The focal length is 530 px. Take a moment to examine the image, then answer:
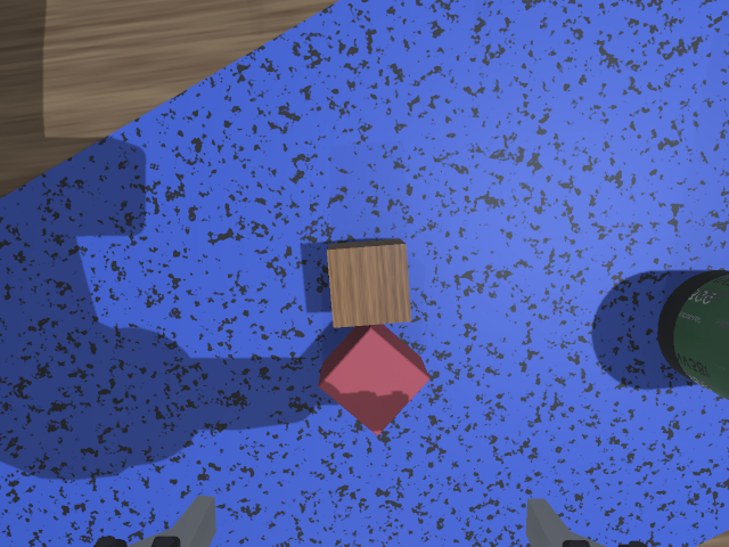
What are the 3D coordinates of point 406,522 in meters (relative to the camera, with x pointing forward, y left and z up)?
(0.304, -0.024, -0.143)

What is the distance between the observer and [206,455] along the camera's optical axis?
29.6cm

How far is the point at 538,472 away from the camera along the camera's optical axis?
301 millimetres

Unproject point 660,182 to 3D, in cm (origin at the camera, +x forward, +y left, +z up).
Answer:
(28.1, -15.7, 4.8)

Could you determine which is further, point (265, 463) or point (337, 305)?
point (265, 463)

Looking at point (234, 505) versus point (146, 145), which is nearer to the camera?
point (146, 145)

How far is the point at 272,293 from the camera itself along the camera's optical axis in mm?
285

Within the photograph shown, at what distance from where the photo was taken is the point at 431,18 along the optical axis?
0.268 meters

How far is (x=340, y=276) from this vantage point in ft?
0.810

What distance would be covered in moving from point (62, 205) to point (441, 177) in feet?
0.655

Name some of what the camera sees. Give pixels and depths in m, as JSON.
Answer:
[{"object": "cube", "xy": [373, 375], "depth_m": 0.252}, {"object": "block", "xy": [369, 283], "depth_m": 0.247}]

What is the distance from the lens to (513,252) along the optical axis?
284mm

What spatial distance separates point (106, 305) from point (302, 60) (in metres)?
0.166

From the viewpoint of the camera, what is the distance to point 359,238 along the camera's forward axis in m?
0.282

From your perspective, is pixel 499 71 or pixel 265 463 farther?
pixel 265 463

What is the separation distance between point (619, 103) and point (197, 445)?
293 mm

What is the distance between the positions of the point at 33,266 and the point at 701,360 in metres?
0.343

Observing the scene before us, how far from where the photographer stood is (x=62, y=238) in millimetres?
279
